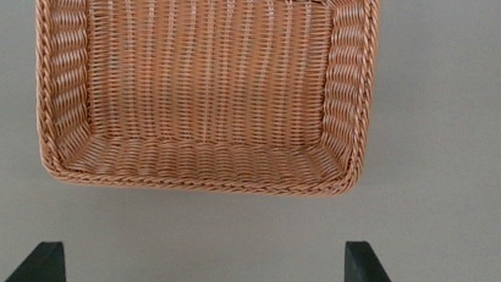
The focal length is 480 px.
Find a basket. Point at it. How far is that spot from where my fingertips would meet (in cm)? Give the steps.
Where the fingertips would meet: at (206, 252), depth ~ 16.4 cm
Basket: at (209, 73), depth ~ 54.2 cm
Forward = object depth - fingertip depth = 54.2 - 16.4 = 37.8 cm
Right of the fingertips ~ -2.0 cm
Down from the fingertips ~ -6.2 cm
Straight-line distance = sqrt(forward**2 + right**2 + down**2) = sqrt(37.8**2 + (-2.0)**2 + (-6.2)**2) = 38.4 cm
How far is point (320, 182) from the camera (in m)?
0.51
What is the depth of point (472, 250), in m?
0.59
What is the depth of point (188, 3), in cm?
52.7
